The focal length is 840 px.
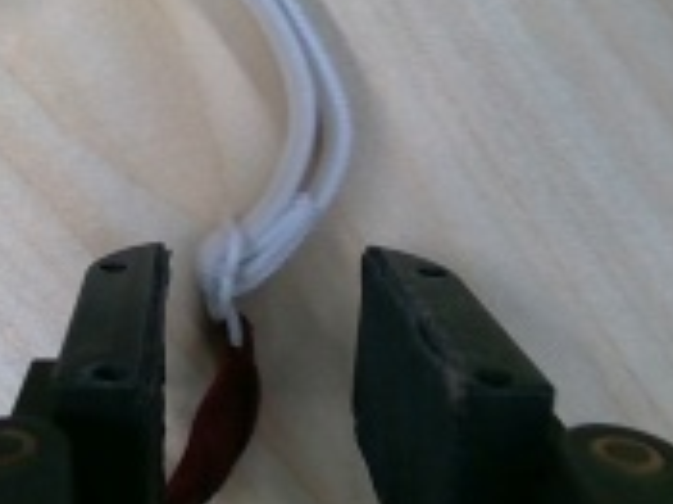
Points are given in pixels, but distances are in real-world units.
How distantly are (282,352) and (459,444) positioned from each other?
48mm

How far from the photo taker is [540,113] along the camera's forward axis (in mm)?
119

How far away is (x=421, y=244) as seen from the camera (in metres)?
0.118

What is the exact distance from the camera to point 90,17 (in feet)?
0.354

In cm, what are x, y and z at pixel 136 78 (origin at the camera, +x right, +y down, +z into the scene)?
(-2.7, -2.3, 11.0)

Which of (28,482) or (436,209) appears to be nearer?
(28,482)

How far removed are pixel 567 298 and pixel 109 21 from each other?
0.073 meters

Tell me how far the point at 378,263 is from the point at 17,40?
0.184 feet

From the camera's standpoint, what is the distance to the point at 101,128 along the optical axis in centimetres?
11.0

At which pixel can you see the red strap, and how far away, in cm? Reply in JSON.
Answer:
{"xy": [224, 413], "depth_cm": 11.5}

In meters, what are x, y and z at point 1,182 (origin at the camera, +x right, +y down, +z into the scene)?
(-0.045, -0.009, 0.108)

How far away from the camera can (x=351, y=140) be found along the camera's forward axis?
0.115m

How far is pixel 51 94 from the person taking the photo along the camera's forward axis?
0.108m

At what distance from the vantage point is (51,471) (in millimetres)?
63

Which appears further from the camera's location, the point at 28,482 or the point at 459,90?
the point at 459,90

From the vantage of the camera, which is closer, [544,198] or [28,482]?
[28,482]

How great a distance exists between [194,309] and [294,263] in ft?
0.050

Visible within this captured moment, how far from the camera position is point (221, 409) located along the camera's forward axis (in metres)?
0.114
